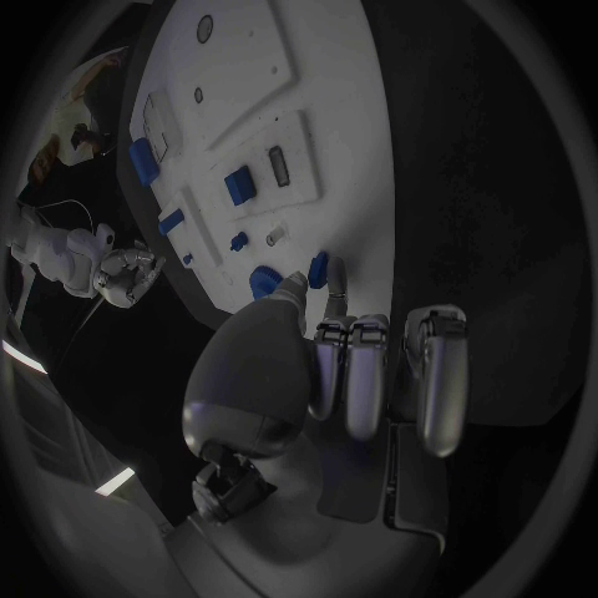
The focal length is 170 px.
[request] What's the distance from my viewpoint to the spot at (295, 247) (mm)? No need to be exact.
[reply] I'd say 157 mm.
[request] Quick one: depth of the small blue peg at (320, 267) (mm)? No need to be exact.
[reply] 137 mm.
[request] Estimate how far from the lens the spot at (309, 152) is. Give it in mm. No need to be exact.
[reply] Roughly 95 mm from the viewpoint.
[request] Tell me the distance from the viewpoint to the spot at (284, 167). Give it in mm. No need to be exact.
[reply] It's roughly 106 mm from the lens.
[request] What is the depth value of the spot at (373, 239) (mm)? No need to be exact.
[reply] That's 116 mm.
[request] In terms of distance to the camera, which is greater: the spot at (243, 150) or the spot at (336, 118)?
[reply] The spot at (243, 150) is further away.
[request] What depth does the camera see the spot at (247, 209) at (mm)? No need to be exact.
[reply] About 146 mm.
